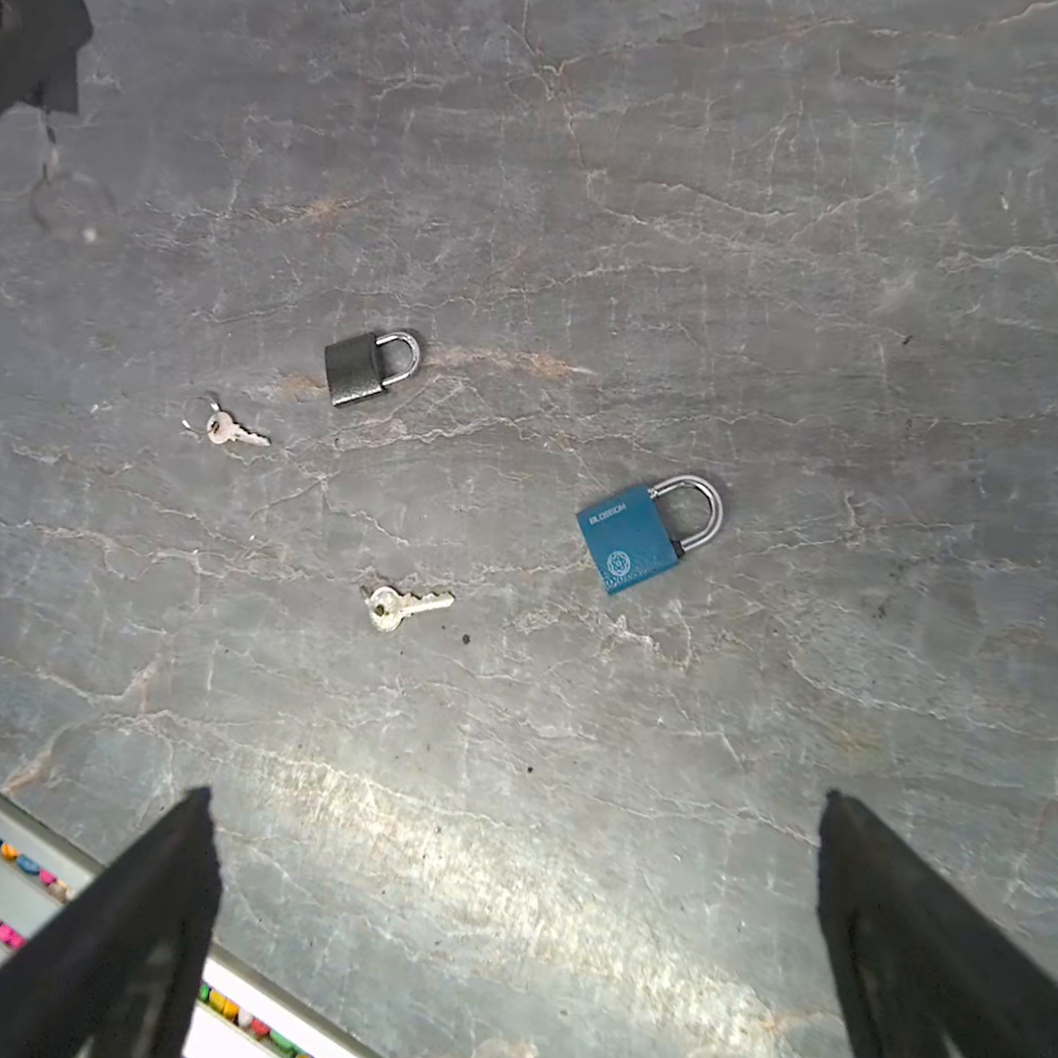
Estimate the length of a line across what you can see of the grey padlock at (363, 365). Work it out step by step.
Actual size ≈ 5.1 cm
Opposite edges: (326, 377), (420, 349)
Apparent size = √((420 - 326)² + (377 - 349)²) = 98 px
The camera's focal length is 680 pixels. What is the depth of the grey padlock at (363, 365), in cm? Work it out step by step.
Depth = focal length · actual size / apparent size = 680 · 5.1 / 98 = 35.4 cm
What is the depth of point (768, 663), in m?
0.29
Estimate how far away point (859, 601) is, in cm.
28.9
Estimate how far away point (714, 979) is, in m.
0.27
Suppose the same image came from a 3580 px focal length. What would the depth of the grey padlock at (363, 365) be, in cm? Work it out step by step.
Depth = focal length · actual size / apparent size = 3580 · 5.1 / 98 = 186.3 cm
